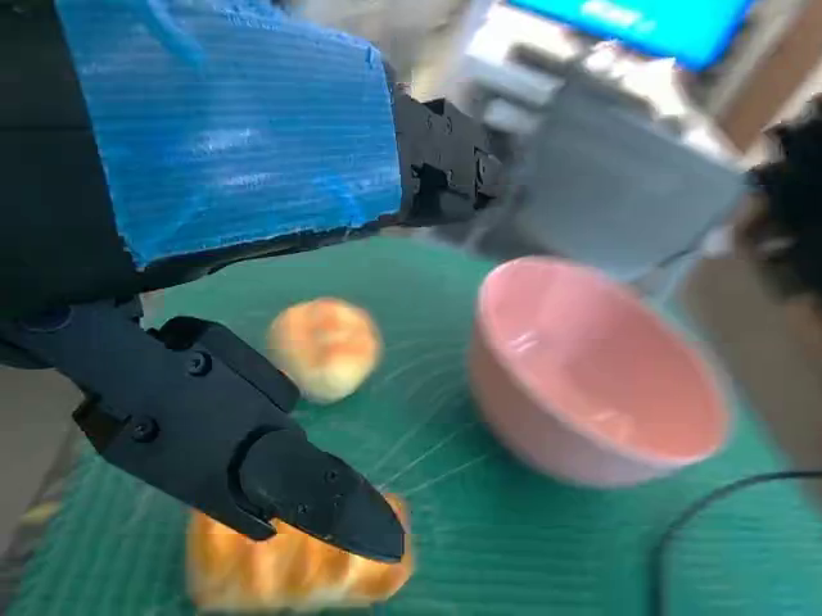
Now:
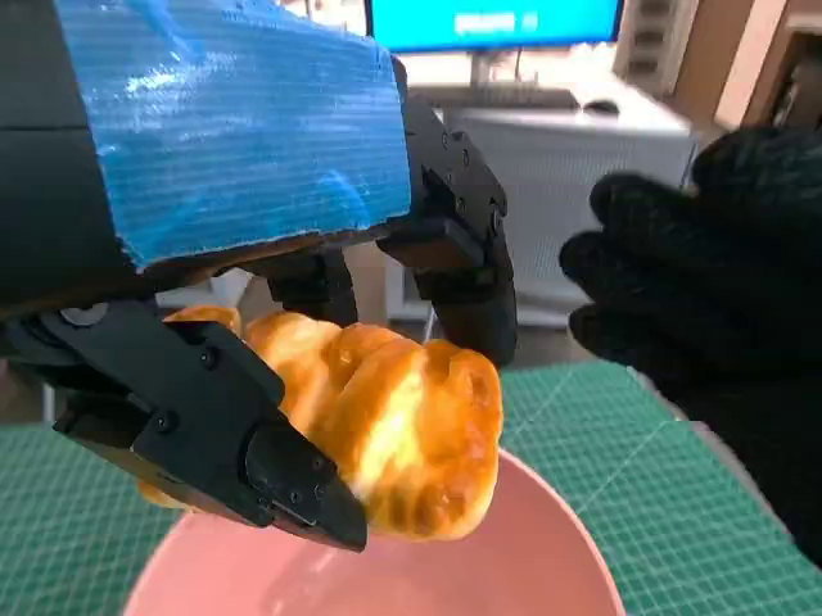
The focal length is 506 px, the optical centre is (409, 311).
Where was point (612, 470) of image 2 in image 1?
hidden
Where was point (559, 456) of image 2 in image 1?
hidden
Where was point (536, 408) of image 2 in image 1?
hidden
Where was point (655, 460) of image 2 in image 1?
hidden
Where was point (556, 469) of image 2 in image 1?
hidden
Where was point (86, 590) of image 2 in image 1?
hidden
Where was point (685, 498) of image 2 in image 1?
hidden
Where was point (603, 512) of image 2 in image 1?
hidden
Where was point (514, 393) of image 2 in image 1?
hidden
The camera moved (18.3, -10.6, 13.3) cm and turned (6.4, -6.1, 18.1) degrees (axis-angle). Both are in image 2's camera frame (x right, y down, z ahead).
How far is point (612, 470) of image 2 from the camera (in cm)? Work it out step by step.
Same point in image 1: hidden, so can't triangulate
Estimated depth ≈ 37.6 cm
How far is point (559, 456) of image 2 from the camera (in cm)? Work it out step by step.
Same point in image 1: hidden, so can't triangulate
Estimated depth ≈ 38.8 cm
